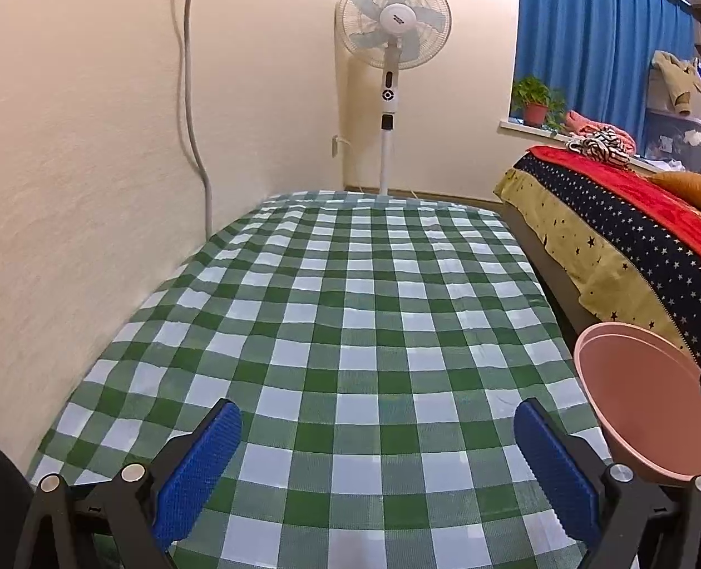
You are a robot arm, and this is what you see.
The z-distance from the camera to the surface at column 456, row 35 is 1.211 m.
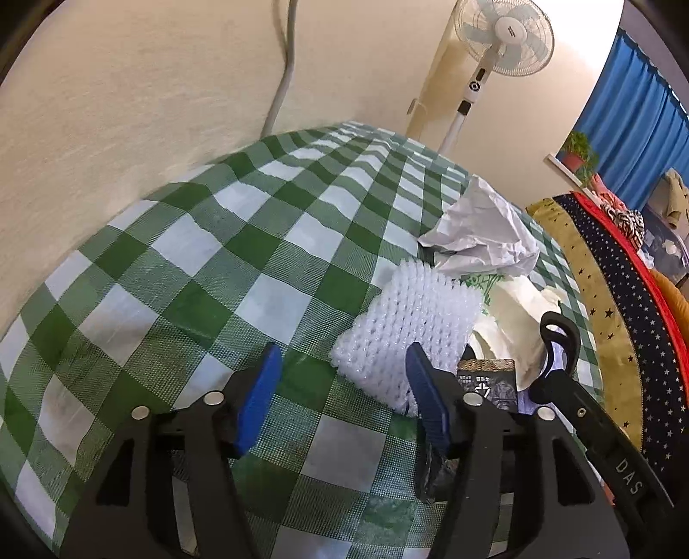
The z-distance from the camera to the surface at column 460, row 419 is 0.067 m.
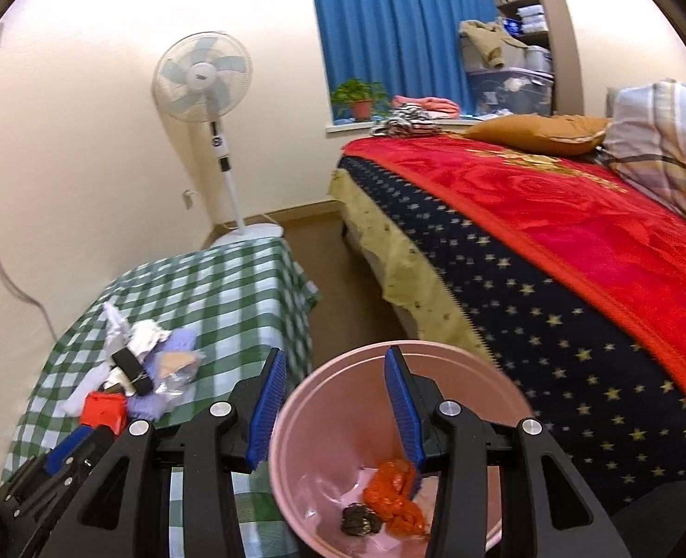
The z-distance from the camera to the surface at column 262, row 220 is 1.548 m.
